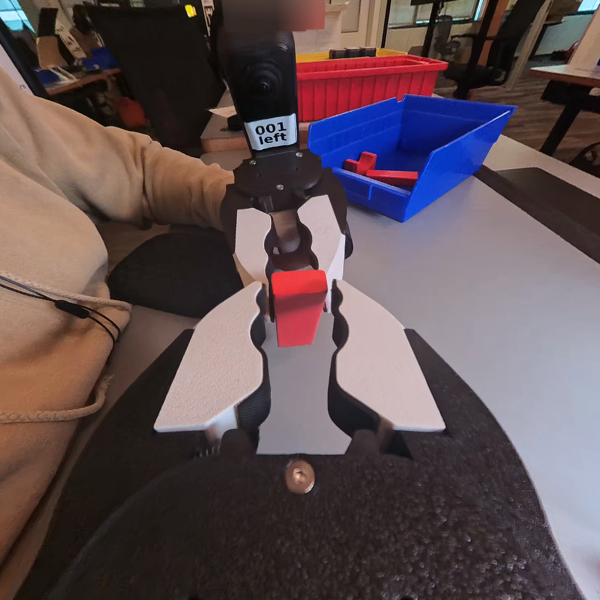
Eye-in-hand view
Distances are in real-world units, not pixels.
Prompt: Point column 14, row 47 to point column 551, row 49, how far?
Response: 7621 mm

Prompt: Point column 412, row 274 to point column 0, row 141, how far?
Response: 430 mm

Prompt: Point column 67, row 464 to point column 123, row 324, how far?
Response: 121 mm

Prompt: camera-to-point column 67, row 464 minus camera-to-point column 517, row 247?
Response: -148 mm

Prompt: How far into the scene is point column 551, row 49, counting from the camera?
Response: 4515 mm

